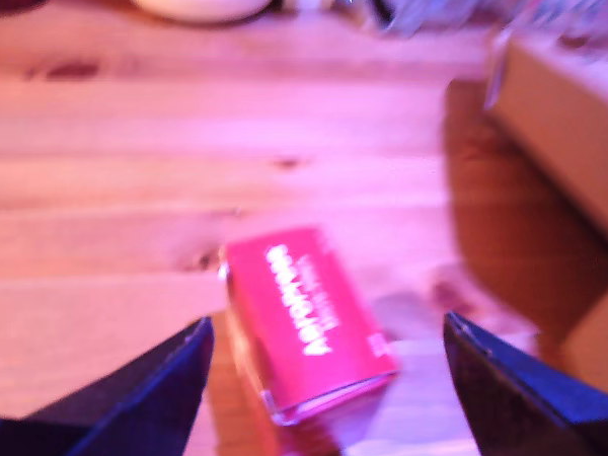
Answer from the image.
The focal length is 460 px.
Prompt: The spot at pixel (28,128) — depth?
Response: 302 millimeters

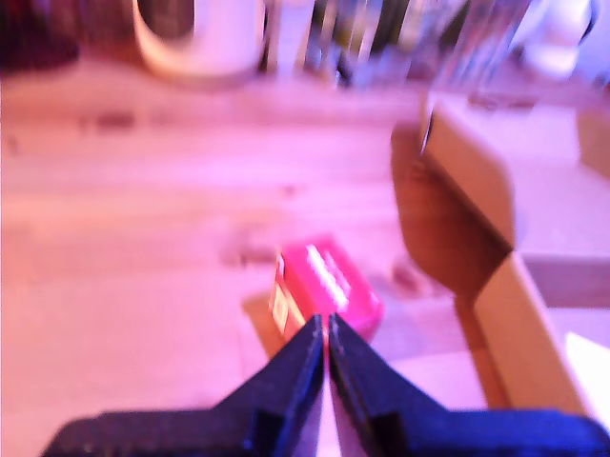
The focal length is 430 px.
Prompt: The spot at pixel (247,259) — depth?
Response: 351 millimeters

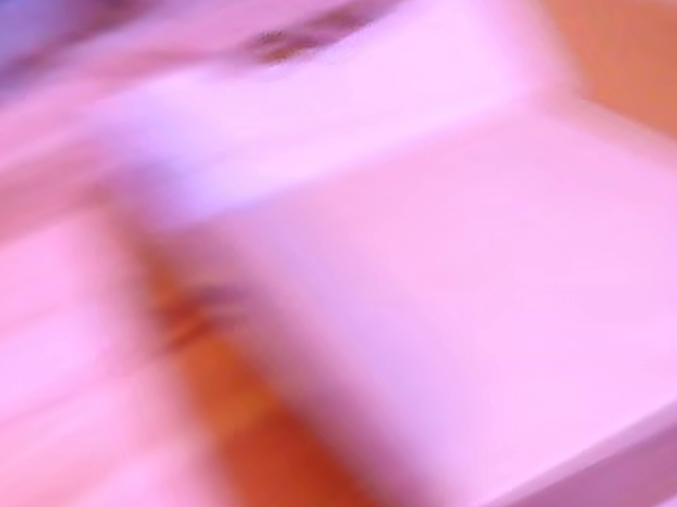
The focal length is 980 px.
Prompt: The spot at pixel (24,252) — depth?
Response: 407 millimeters

